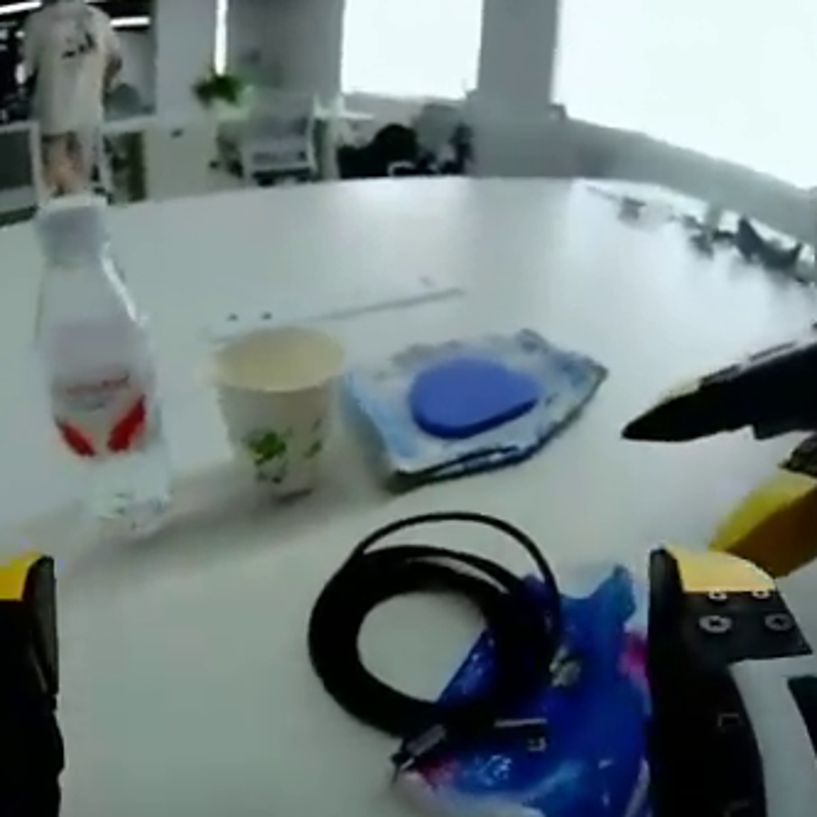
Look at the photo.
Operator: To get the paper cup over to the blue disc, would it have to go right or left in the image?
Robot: right
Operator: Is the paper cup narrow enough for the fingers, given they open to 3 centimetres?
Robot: nope
